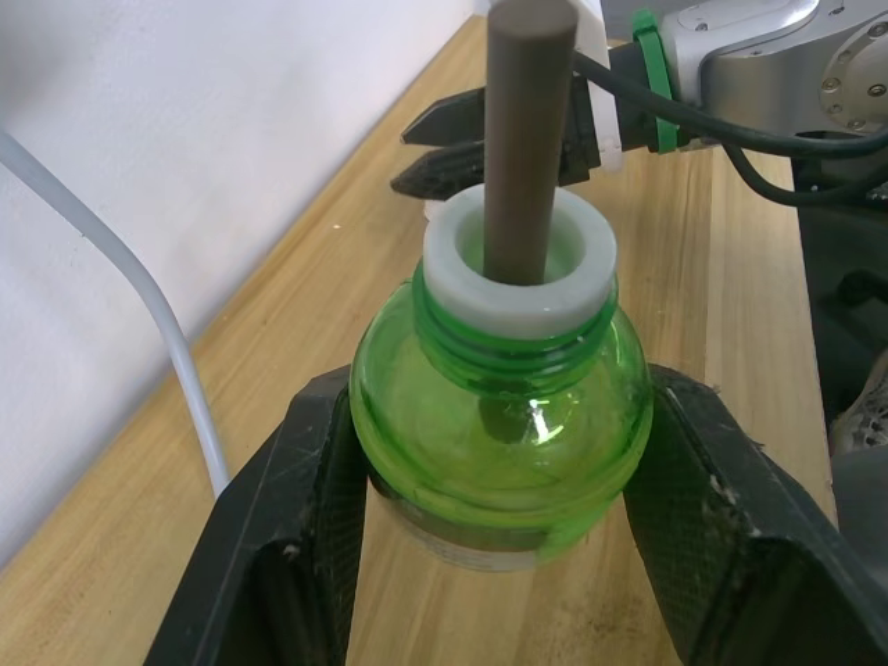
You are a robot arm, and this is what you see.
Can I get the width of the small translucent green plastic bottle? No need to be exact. 4 centimeters
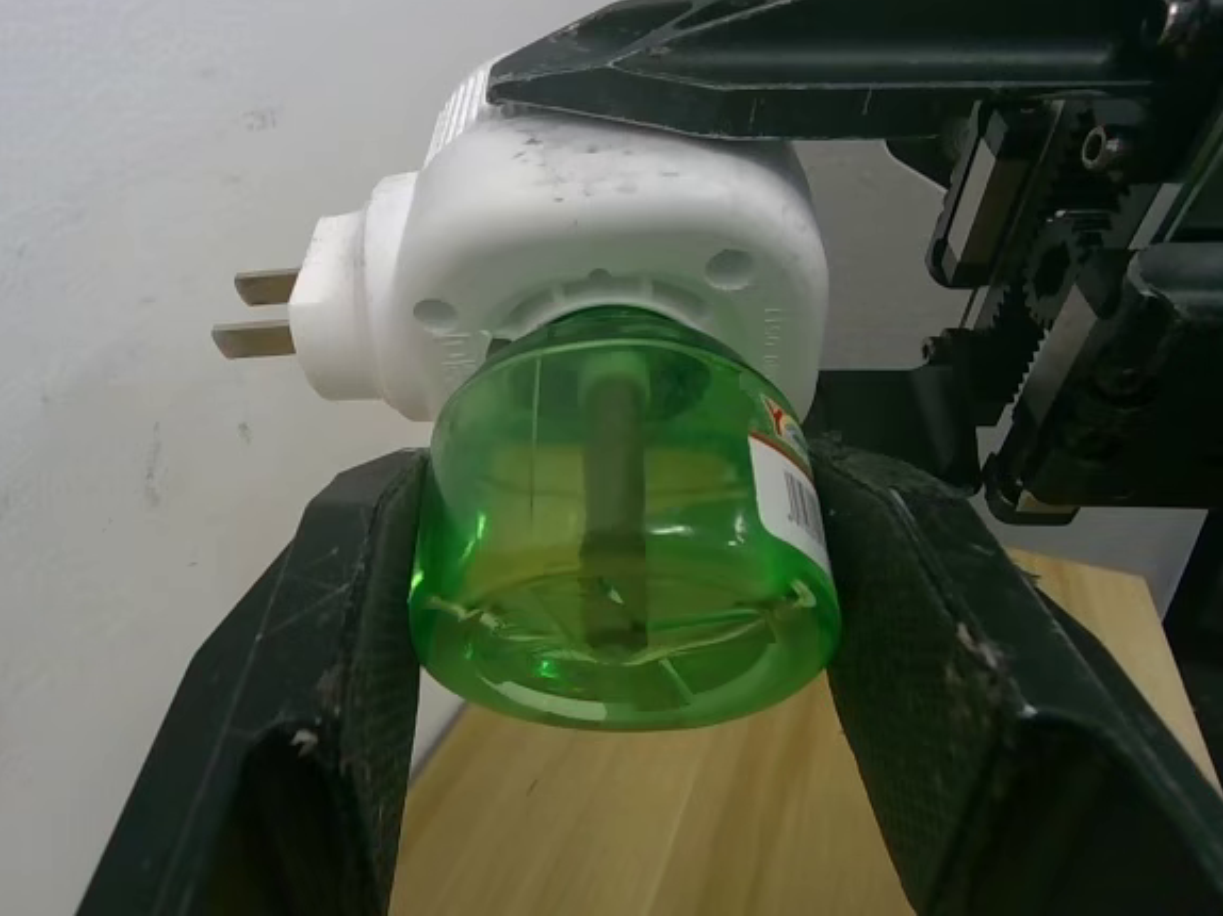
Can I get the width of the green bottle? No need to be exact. 4 centimeters
